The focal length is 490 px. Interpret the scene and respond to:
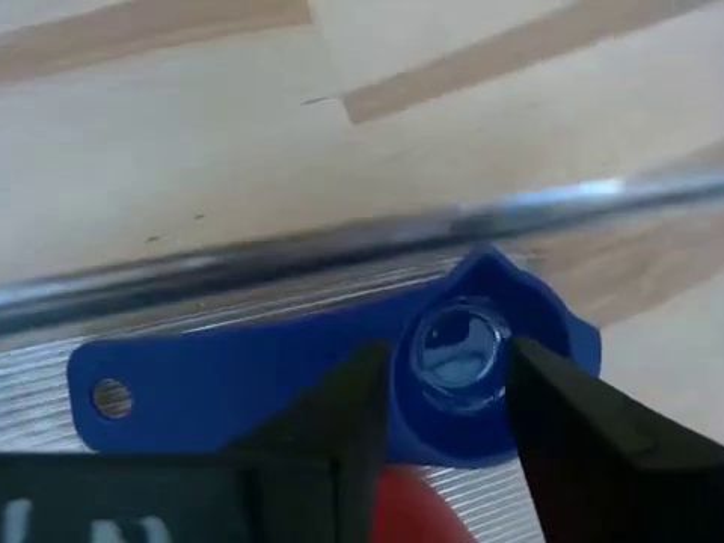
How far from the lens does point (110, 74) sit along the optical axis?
121 mm

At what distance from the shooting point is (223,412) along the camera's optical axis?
0.397 feet

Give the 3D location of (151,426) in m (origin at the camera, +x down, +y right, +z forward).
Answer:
(0.037, -0.050, 0.120)

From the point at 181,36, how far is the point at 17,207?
0.183ft

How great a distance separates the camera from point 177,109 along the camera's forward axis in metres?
0.125

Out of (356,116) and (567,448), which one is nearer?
(567,448)

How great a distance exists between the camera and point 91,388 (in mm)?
123

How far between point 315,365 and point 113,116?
0.253ft

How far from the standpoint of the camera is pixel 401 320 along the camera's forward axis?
0.416 feet

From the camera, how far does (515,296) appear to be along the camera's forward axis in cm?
12.9

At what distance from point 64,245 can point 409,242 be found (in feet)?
0.288

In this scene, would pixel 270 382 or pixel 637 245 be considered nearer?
pixel 270 382

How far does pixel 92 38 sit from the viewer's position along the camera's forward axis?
11.9 centimetres

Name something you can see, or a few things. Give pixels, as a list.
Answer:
- small blue cup (291, 395)

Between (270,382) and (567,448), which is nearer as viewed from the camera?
(567,448)

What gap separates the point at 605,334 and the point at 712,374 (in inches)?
2.23

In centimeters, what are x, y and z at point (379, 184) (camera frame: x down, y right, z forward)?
(-2.4, 0.5, 13.9)

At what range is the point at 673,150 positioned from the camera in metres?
0.161
